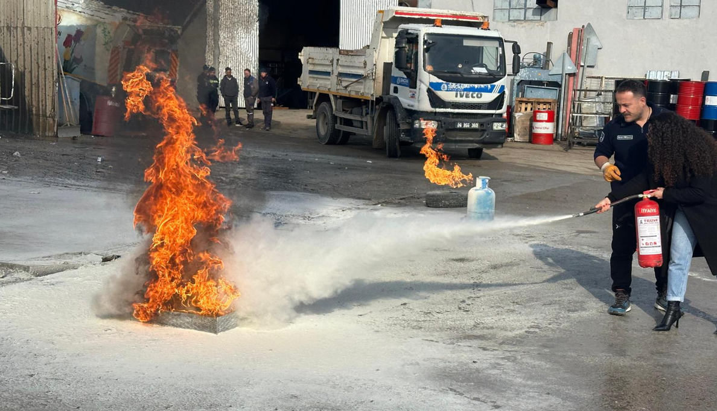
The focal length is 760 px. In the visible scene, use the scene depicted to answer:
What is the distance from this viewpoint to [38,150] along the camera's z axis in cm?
1598

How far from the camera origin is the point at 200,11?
20750 millimetres

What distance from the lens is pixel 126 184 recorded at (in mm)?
12312

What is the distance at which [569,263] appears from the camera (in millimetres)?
8031

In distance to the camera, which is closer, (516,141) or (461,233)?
(461,233)

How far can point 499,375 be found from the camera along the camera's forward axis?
188 inches

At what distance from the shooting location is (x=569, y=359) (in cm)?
516

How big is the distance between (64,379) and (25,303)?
167 cm

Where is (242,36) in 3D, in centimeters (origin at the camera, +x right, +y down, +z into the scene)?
(-473, -687, 3114)

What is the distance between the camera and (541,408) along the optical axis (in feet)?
14.1

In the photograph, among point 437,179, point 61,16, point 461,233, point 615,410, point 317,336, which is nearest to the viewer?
point 615,410

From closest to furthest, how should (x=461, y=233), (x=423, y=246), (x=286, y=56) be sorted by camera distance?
(x=461, y=233), (x=423, y=246), (x=286, y=56)

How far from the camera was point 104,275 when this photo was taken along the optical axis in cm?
683

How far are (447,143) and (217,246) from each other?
1197cm

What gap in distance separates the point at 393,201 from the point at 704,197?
659cm

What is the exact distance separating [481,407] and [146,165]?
3271 millimetres

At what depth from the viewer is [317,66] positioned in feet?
68.2

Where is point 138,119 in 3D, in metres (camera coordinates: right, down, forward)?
(-1.80, -0.70, 6.24)

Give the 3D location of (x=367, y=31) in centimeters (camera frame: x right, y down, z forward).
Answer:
(37, -679, 2984)

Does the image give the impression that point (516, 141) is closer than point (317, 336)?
No

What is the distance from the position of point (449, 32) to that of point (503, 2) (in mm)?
8400

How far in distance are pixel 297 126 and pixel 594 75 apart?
953 centimetres

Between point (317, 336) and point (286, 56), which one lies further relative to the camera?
point (286, 56)
